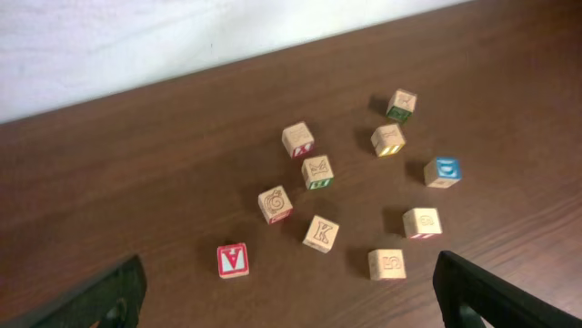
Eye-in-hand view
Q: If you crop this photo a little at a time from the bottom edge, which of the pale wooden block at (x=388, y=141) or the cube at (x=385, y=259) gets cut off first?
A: The cube.
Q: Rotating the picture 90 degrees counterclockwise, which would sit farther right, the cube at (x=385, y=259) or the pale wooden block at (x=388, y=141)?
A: The cube.
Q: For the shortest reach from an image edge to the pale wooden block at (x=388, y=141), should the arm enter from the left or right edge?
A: Right.
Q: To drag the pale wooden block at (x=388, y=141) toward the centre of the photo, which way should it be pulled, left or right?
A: Left.
